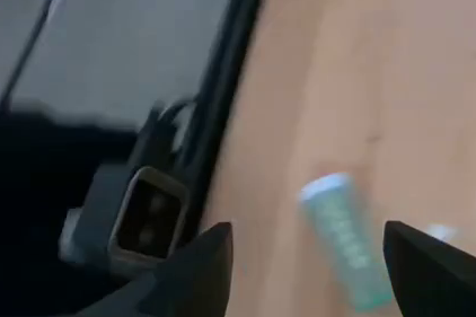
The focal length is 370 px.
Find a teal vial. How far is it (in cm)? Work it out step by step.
Location: (345, 245)
Opposite edges: (321, 177), (370, 310)
Apparent span = sqrt((370 - 321)^2 + (310 - 177)^2) = 142 px
Real span ≈ 7.3 cm
Distance = focal length * real span / apparent span = 370 * 7.3 / 142 = 19.0 cm
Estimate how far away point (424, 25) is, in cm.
21.7
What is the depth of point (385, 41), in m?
0.221
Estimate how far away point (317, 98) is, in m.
0.222
